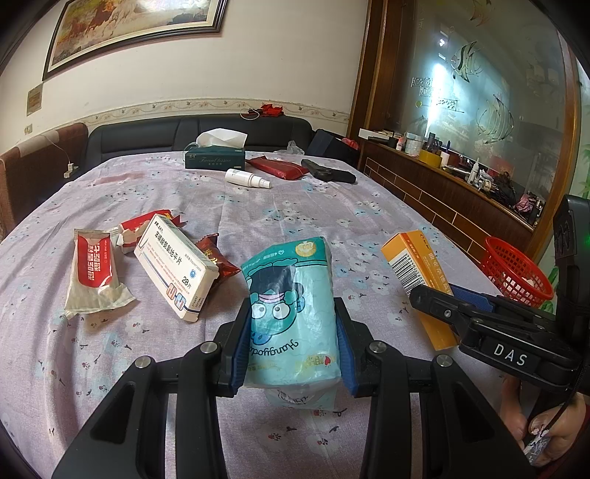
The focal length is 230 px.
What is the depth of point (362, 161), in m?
1.369
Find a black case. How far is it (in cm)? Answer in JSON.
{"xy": [328, 171], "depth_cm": 55.4}
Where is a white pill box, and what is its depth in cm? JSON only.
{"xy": [173, 265], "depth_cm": 17.3}
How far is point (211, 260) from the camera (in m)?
0.185
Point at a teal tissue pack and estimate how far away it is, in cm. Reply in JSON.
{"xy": [291, 313], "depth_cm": 9.9}
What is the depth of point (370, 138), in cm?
112.5
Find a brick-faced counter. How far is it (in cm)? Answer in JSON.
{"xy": [461, 206], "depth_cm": 65.8}
